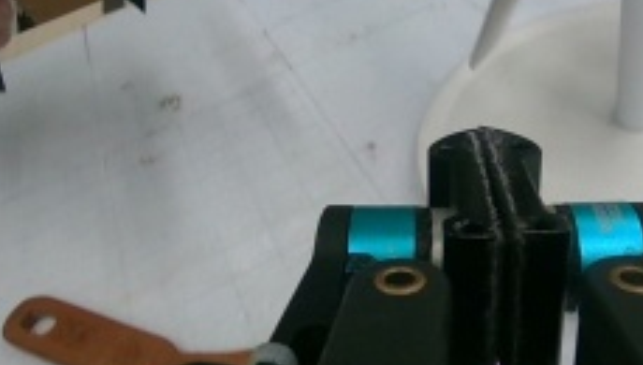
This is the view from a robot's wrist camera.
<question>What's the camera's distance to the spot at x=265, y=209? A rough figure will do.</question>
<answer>I'd say 0.31m.</answer>
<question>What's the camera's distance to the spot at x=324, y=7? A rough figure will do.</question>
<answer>I'd say 0.45m.</answer>
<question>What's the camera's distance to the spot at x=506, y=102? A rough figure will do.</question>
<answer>I'd say 0.30m.</answer>
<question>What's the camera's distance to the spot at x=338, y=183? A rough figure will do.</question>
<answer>I'd say 0.31m.</answer>
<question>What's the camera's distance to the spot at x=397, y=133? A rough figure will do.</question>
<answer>I'd say 0.32m.</answer>
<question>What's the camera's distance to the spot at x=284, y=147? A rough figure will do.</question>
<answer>I'd say 0.34m.</answer>
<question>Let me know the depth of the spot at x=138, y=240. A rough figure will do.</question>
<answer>It's roughly 0.33m from the lens.</answer>
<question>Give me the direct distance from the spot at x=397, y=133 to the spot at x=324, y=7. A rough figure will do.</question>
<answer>Close to 0.17m.</answer>
